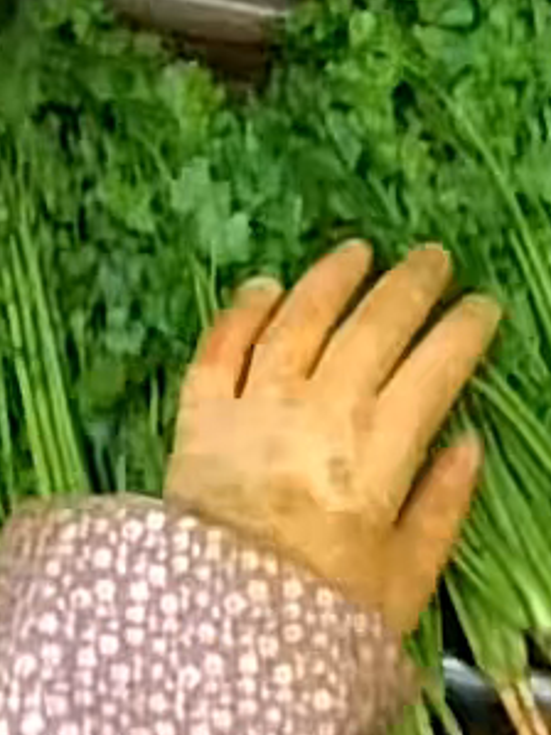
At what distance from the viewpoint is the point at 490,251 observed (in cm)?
47.1

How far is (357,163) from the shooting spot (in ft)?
1.534

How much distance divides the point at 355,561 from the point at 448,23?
0.204 m

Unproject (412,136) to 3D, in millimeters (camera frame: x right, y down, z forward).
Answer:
(47, -80, 472)

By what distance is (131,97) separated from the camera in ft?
1.592

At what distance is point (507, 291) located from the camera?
471mm

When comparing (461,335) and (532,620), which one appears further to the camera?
(532,620)

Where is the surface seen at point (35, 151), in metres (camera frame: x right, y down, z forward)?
(-0.081, -0.074, 0.480)

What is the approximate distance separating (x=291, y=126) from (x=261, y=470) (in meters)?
0.151

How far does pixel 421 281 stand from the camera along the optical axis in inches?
16.72

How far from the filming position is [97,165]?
0.482 meters

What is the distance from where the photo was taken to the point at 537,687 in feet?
1.561

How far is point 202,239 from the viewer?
47.5 cm

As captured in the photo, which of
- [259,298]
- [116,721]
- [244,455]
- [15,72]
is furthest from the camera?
[15,72]

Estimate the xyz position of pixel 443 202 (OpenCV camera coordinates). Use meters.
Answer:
(0.058, -0.057, 0.472)

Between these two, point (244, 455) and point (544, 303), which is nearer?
point (244, 455)

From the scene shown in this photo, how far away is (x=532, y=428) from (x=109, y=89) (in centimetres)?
18.9

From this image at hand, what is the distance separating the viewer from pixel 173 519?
370 millimetres

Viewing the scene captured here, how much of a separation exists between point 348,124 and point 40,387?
137 mm

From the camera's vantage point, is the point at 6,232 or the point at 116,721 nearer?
the point at 116,721

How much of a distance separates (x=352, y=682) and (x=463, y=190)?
187mm

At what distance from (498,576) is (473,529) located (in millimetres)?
18

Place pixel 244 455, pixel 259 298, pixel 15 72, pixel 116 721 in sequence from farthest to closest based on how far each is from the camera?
1. pixel 15 72
2. pixel 259 298
3. pixel 244 455
4. pixel 116 721
